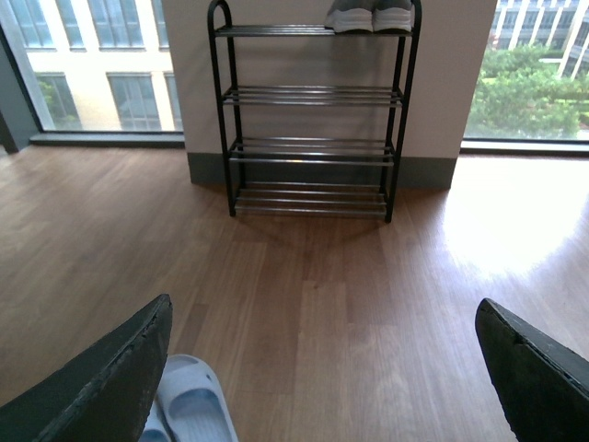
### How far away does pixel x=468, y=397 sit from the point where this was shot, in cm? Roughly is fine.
approximately 61 centimeters

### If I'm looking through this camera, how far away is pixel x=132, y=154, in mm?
approximately 1522 millimeters

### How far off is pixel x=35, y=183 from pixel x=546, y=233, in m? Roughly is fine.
approximately 1.66 meters

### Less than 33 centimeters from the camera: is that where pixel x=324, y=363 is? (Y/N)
N

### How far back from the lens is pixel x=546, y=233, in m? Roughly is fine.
approximately 1.03 meters

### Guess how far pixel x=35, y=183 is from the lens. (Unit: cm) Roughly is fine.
approximately 129 centimeters

